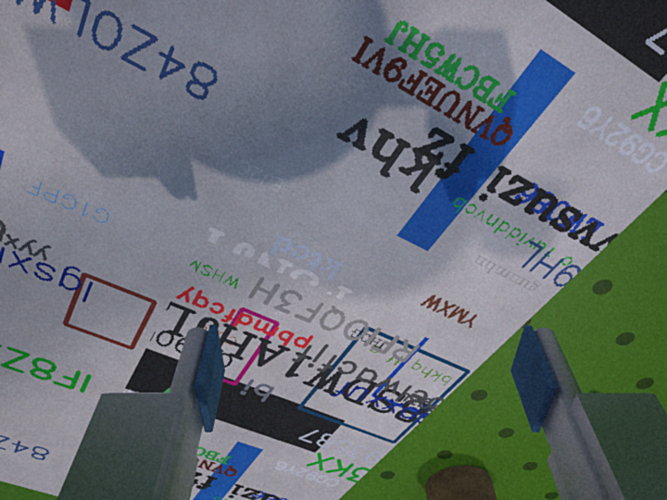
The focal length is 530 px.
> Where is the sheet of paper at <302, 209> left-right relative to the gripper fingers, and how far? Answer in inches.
0.7 in left
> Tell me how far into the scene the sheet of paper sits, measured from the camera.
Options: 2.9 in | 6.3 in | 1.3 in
6.3 in
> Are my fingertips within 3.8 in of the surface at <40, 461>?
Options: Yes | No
No
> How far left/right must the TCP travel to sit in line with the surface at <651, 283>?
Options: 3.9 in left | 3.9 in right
3.9 in right
